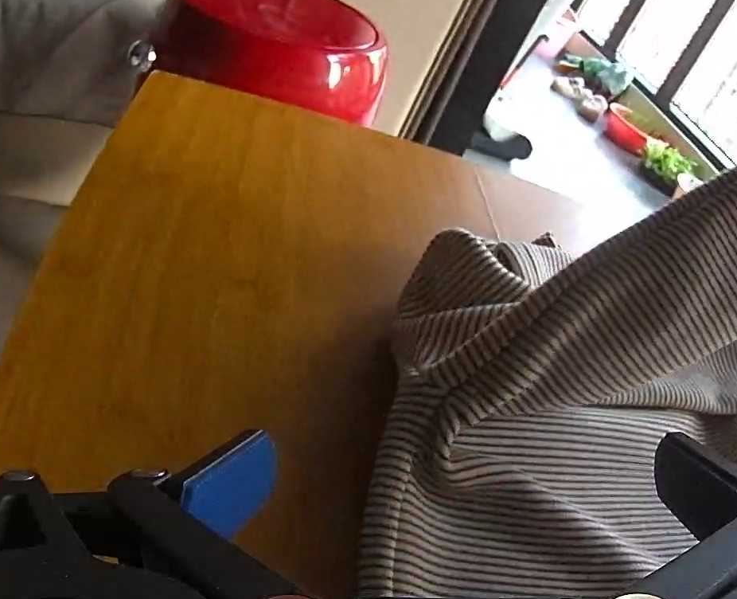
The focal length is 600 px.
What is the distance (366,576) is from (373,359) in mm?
124

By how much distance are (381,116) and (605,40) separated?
317.0 centimetres

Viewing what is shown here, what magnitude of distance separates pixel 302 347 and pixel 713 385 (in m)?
0.242

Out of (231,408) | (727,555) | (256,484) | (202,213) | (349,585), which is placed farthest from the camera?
(202,213)

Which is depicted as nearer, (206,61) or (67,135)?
(206,61)

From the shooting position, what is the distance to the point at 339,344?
0.292 m

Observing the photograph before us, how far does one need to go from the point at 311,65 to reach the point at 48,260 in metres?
0.319

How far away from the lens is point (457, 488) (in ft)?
0.746

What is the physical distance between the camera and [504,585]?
0.686 feet

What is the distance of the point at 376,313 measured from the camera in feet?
1.039

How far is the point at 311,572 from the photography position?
0.203 metres

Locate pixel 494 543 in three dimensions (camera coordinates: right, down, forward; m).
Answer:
(0.048, 0.098, 0.221)

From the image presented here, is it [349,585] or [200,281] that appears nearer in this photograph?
[349,585]

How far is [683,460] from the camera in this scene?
0.362 ft

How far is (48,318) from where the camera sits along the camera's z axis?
23.8 cm

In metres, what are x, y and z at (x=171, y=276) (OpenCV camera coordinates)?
(-0.098, -0.011, 0.283)

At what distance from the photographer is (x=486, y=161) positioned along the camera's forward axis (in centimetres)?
183.2

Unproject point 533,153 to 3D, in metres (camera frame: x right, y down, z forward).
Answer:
(0.599, -0.541, 2.089)

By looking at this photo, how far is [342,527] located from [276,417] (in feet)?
0.181

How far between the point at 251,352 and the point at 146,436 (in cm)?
6.8

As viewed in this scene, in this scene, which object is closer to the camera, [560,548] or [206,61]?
[560,548]

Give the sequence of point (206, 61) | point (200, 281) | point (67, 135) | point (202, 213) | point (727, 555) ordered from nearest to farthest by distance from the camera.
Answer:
point (727, 555) → point (200, 281) → point (202, 213) → point (206, 61) → point (67, 135)

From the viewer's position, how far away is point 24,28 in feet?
2.270
